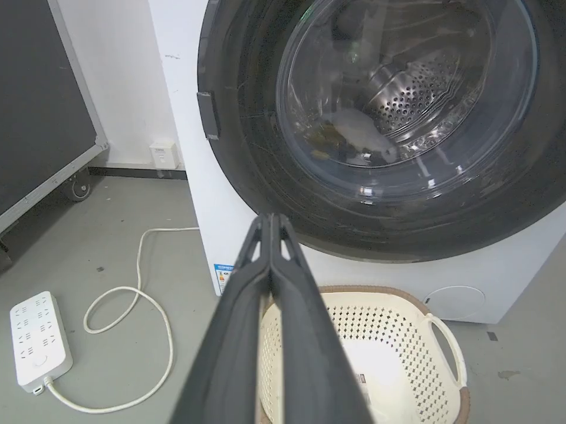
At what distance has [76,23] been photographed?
871mm

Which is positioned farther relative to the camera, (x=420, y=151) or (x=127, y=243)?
(x=127, y=243)

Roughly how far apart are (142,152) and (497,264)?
1.180 m

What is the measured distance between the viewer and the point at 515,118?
0.351m

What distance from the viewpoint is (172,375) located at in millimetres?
565

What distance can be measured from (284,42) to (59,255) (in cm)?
92.3

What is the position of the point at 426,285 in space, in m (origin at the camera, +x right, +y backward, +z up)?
(0.272, -0.554, -0.140)

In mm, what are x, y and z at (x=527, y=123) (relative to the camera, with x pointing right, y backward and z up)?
(290, -336, 105)

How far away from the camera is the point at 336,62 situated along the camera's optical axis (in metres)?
0.375

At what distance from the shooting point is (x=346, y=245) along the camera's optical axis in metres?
0.463

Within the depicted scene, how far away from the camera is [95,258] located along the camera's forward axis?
2.728 feet

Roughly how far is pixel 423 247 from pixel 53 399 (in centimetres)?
73.2

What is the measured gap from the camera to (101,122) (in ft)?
3.530

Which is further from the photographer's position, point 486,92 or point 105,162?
point 105,162

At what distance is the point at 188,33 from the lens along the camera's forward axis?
34.3 centimetres

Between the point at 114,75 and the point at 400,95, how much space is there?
0.993 meters

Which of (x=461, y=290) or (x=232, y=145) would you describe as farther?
(x=461, y=290)

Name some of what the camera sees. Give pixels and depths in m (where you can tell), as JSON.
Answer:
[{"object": "white power strip", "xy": [38, 338], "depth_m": 0.598}, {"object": "cream perforated basket", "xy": [442, 329]}, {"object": "washing machine", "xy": [182, 117], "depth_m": 0.409}]
